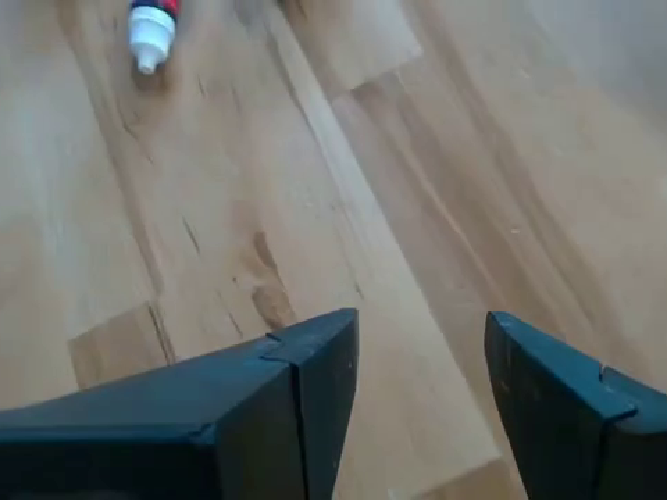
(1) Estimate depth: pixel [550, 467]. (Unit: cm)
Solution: 7.0 cm
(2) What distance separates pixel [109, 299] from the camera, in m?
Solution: 0.188 m
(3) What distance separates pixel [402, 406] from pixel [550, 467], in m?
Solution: 0.080 m
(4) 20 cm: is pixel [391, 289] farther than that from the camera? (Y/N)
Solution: N
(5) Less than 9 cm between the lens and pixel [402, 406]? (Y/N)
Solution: N
